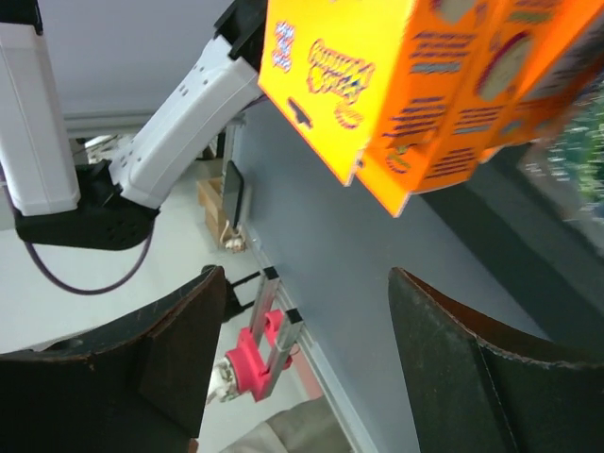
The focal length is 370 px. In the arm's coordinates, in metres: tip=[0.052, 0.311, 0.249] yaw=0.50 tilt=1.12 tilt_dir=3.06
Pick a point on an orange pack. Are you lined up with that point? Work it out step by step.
Orange pack: at (399, 172)
Where the gripper would land if lowered vertically: (593, 199)
Error right in the picture ~ -0.027 m
Error up in the picture ~ 0.031 m
Picture right, in the arm's axes = (cos(yaw), sin(yaw)) = (cos(0.50), sin(0.50)) = (0.878, 0.479)
Picture up, in the arm's axes = (-sin(yaw), cos(yaw)) = (-0.479, 0.878)
Move = error right * picture right + error up * picture up = -0.027 * (0.878, 0.479) + 0.031 * (-0.479, 0.878) = (-0.039, 0.014) m
Target = tip + move = (0.052, 0.311) + (-0.039, 0.014) = (0.013, 0.325) m
Length of the move = sqrt((-0.039)**2 + 0.014**2) = 0.041 m
Lined up (within 0.02 m)? 0.041 >= 0.02, so no
